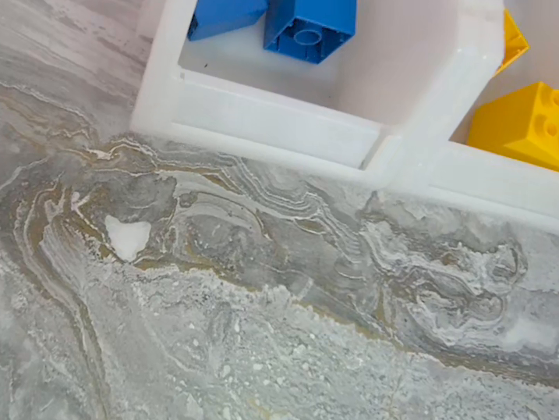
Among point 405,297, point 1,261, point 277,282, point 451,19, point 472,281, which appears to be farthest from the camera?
point 472,281

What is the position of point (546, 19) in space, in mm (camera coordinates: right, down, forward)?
(145, -102, 347)

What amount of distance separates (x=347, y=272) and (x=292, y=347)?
46mm

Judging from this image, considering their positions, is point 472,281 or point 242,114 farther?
point 472,281

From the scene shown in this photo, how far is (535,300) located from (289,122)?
0.609 feet

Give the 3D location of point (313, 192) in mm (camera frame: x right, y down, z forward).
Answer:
(13, -8, 276)

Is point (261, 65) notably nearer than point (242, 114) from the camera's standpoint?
No

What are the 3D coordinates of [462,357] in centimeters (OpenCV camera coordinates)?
(8.8, 7.0, 30.2)

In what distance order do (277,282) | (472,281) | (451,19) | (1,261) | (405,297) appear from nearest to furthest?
(1,261) → (451,19) → (277,282) → (405,297) → (472,281)

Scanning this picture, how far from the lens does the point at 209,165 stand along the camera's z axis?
251 mm

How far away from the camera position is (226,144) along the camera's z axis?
0.22m

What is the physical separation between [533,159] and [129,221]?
202 millimetres

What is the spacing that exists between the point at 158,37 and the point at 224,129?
46 mm

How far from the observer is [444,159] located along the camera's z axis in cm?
25.8

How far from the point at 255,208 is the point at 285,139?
0.04 metres

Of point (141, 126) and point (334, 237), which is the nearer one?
point (141, 126)

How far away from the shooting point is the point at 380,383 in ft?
0.91

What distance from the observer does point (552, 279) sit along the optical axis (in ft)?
1.11

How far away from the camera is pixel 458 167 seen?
0.862 ft

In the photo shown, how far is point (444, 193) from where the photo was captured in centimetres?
26.7

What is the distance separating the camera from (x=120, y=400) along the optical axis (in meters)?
0.21

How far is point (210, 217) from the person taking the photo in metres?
0.25

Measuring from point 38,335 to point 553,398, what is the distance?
0.27 m
